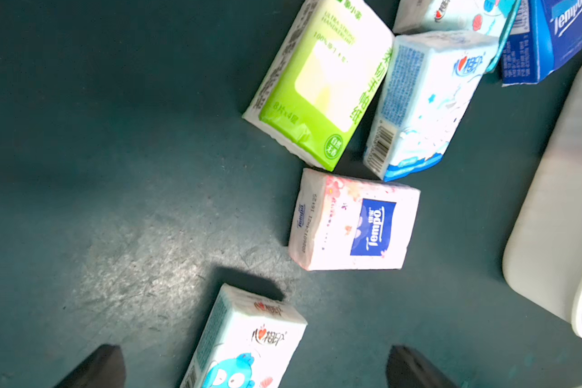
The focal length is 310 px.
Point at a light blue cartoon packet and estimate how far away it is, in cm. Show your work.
Position in the image: (253, 330)
Opposite edges: (195, 350), (279, 384)
Apparent size = √((279 - 195)² + (384 - 350)²) = 91 px
Actual size ≈ 5.3 cm
Depth = focal length · actual size / apparent size = 310 · 5.3 / 91 = 18.1 cm
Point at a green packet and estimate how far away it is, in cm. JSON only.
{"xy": [326, 74], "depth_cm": 14.4}
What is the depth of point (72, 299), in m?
0.150
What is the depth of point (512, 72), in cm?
21.5
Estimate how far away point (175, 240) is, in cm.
16.3
